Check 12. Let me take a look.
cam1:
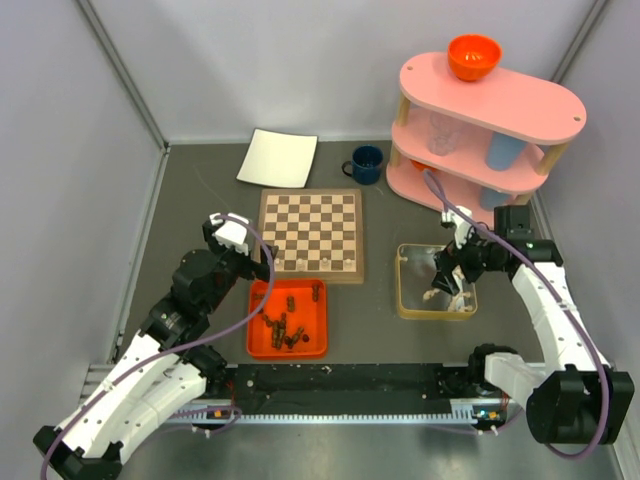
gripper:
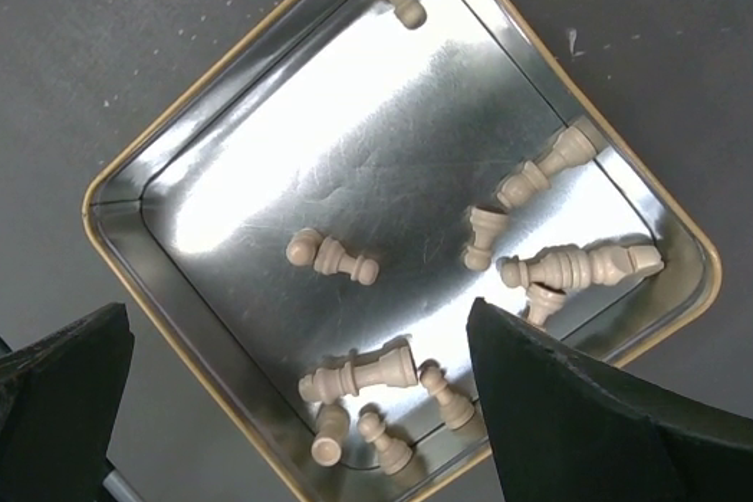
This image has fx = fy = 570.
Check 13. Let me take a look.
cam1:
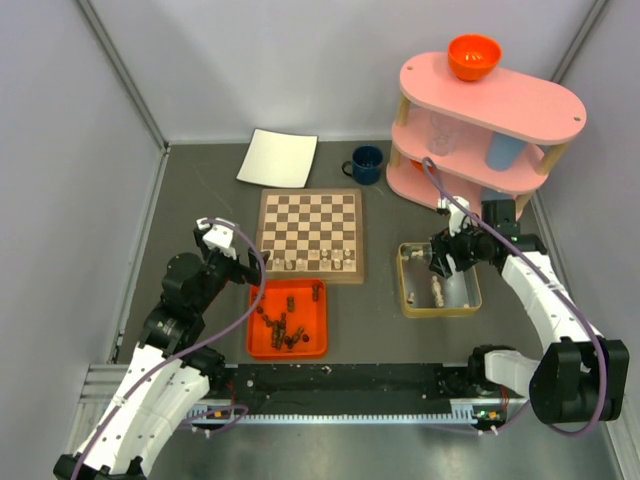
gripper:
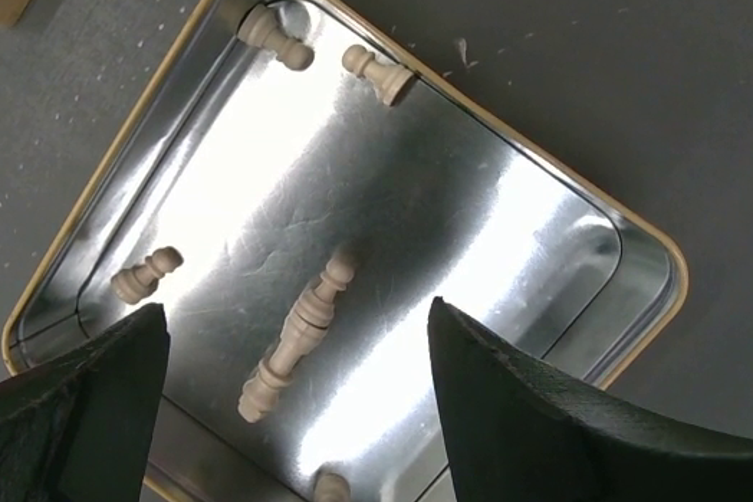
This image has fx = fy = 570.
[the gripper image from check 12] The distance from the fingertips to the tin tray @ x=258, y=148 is 14 centimetres.
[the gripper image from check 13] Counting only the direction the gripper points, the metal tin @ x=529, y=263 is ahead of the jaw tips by 6 centimetres.
